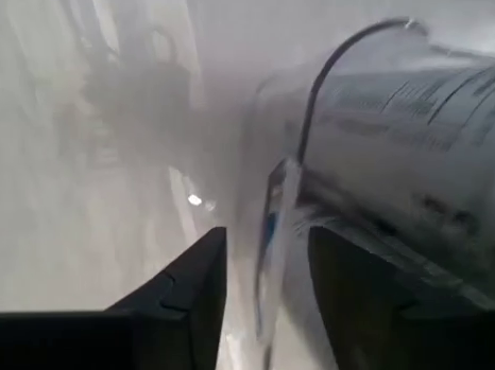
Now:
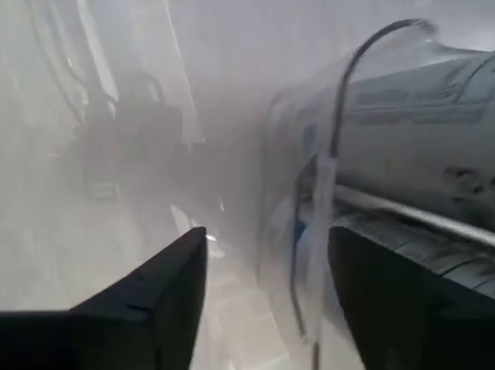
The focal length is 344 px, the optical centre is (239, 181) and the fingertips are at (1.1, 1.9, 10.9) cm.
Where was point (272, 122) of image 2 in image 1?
[259, 108]
